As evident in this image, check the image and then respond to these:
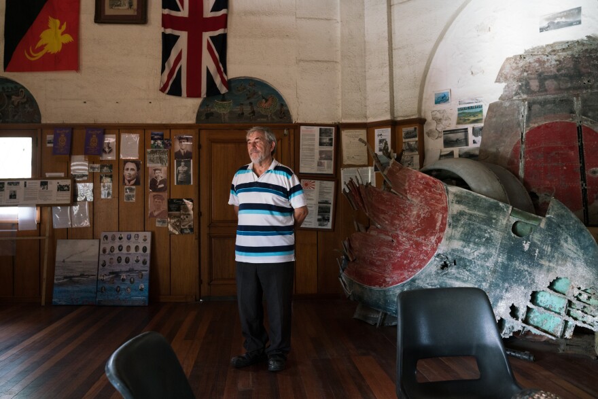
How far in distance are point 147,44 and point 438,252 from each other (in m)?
4.32

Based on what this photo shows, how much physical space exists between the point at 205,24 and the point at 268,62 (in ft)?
3.10

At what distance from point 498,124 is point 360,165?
1.62m

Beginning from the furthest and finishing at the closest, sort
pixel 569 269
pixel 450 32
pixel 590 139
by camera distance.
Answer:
pixel 450 32, pixel 590 139, pixel 569 269

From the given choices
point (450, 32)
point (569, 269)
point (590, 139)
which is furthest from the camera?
point (450, 32)

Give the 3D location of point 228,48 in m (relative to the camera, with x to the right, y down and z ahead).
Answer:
(-0.90, -1.94, 5.38)

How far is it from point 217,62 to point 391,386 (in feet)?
14.0

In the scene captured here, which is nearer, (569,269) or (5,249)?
(569,269)

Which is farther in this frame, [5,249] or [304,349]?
[5,249]

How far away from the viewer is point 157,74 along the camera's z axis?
5332 millimetres

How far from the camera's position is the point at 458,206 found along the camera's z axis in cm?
346

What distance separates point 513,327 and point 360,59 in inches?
141

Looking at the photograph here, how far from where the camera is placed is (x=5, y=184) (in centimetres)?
507

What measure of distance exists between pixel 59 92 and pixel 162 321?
125 inches

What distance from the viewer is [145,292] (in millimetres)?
5016

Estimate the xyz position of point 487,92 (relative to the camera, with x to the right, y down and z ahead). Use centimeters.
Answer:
(208, -119, 463)

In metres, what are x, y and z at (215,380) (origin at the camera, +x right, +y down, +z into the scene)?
(-0.56, 1.22, 2.82)

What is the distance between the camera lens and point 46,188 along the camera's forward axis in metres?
5.11

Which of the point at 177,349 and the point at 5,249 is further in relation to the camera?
the point at 5,249

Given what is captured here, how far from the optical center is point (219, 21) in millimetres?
5348

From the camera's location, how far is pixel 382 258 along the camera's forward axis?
12.7 feet

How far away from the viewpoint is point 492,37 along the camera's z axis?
4.61 m

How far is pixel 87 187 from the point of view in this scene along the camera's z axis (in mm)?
5207
